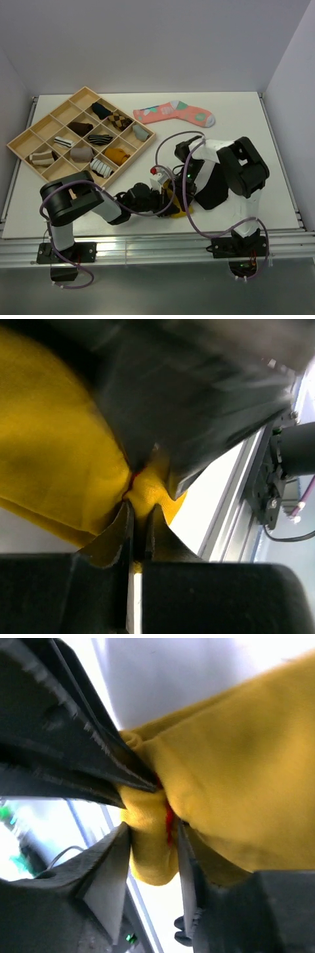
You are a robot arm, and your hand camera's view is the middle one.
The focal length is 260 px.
- remaining stroke from the jaw tips to the yellow cloth seen at (25, 436): 0.3 inches.
- the yellow cloth seen at (25, 436) side relative to gripper (left/right): Left.
